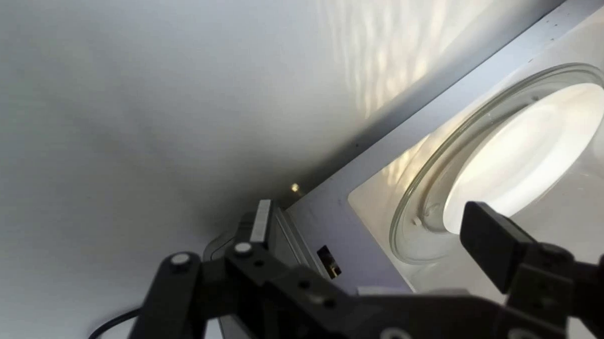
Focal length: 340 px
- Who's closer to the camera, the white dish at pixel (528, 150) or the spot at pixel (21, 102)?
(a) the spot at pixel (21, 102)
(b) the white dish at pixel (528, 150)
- a
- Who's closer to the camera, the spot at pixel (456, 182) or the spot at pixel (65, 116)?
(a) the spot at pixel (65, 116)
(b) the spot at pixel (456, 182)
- a
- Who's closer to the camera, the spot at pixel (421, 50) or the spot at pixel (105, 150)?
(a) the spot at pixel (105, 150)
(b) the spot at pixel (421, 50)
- a
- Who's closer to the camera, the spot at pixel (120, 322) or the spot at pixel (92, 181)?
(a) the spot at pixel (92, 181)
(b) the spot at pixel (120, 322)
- a
